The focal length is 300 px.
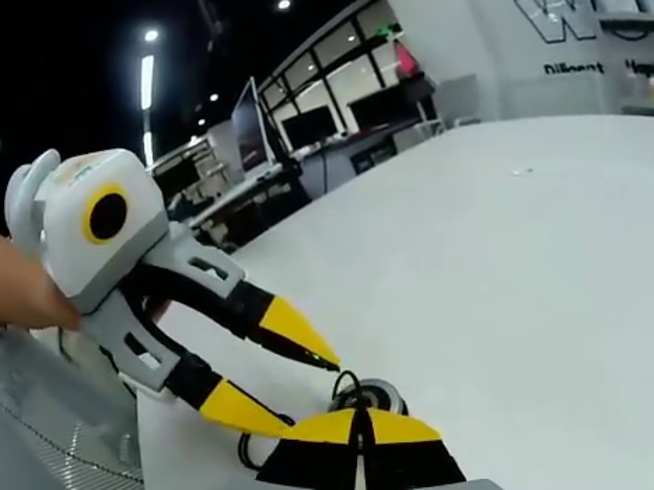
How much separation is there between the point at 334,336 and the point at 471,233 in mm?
174

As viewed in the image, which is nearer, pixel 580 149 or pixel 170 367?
pixel 170 367

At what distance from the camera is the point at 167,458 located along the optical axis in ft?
0.56

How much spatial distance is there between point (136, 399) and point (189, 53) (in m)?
3.52

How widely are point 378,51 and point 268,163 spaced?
120.29 inches

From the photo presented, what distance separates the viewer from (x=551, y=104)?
0.74 m

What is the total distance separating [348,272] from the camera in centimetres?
31.8

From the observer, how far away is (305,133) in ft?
8.14

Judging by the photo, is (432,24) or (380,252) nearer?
(380,252)

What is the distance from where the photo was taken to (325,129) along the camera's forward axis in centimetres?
258.4

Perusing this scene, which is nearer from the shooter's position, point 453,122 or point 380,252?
point 380,252

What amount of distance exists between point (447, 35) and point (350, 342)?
7.883ft

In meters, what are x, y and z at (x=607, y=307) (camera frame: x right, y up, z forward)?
(0.179, -0.038, 0.123)

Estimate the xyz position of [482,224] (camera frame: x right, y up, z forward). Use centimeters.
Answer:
(16.5, 2.4, 28.5)

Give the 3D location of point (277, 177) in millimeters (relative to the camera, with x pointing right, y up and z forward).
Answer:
(-123, 168, 715)

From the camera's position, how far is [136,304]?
0.449 feet

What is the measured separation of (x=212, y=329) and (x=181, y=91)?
155.96 inches

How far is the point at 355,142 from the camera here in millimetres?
2000

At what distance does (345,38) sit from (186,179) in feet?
8.31

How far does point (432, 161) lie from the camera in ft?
1.99

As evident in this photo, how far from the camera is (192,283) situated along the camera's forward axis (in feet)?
0.50

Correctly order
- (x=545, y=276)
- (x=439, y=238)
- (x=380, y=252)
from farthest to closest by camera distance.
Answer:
(x=380, y=252), (x=439, y=238), (x=545, y=276)

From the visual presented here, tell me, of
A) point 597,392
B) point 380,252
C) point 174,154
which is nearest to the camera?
point 597,392
